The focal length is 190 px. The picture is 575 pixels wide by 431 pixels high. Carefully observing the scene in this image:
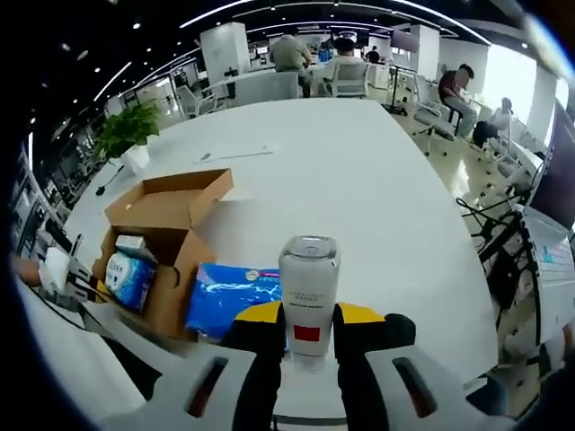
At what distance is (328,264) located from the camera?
0.085 metres

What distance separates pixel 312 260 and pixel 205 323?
0.185 metres

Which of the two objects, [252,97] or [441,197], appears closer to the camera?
[441,197]

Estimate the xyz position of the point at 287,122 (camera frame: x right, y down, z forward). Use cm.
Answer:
(-5.5, -37.9, 66.6)

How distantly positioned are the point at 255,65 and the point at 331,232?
5.925 meters

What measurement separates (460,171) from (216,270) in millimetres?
2658

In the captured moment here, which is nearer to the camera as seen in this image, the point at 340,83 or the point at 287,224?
the point at 287,224

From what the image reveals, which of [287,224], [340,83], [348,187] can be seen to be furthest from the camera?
[340,83]

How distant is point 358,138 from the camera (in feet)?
1.781

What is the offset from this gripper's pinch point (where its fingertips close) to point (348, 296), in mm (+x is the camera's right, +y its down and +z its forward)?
(55, 56, 126)

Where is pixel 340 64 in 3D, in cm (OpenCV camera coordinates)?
(45.6, -183.2, 163.2)

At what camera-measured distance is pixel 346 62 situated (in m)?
1.605

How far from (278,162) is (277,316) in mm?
449

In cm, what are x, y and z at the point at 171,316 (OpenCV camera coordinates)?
(-16.5, 12.2, 17.4)

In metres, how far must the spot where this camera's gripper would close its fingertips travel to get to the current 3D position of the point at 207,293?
0.153

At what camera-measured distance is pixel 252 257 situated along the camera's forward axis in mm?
310

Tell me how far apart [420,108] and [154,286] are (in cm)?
267.9

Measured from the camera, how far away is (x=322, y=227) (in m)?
0.337

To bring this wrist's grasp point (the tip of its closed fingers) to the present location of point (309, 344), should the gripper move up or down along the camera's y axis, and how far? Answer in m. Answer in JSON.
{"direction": "down", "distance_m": 0.023}

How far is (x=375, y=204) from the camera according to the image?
0.362 m

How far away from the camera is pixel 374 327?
7.4cm

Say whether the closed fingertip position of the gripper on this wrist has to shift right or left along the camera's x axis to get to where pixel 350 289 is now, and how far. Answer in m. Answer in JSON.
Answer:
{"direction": "right", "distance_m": 0.060}

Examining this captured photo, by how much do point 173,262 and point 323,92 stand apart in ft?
8.979

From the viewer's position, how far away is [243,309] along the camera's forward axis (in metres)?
0.190

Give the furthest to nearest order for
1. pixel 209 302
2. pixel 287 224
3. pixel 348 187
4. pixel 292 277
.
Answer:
pixel 348 187 > pixel 287 224 > pixel 209 302 > pixel 292 277

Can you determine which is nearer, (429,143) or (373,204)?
(373,204)

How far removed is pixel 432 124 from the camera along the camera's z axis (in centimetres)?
160.5
